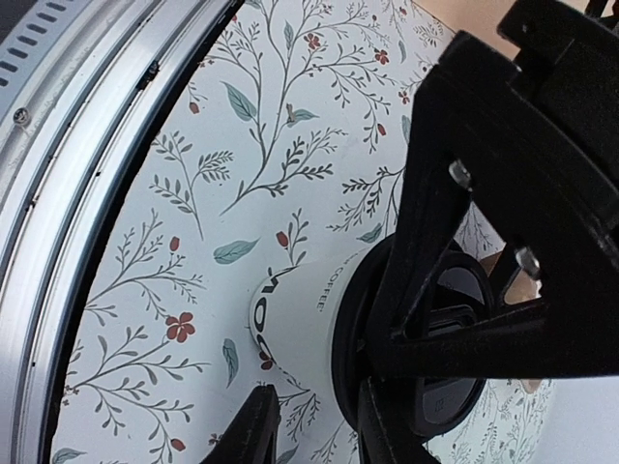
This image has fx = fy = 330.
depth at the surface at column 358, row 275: 105 mm.
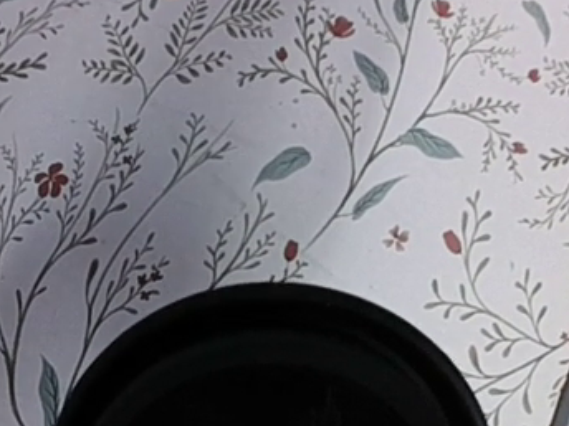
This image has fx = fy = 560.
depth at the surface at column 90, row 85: 224 mm.
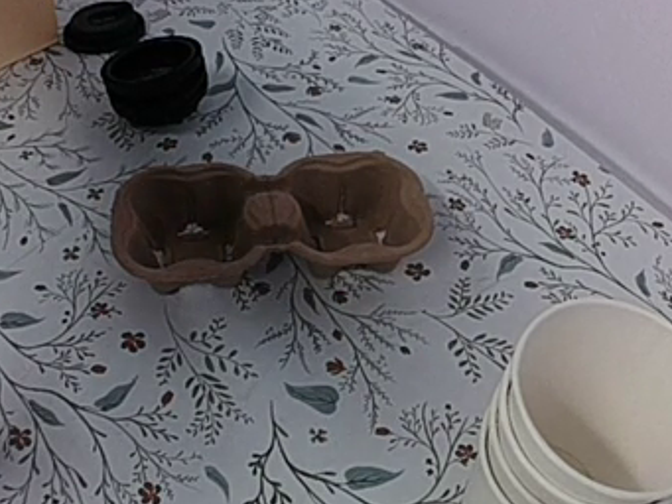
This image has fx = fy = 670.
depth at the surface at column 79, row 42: 636 mm.
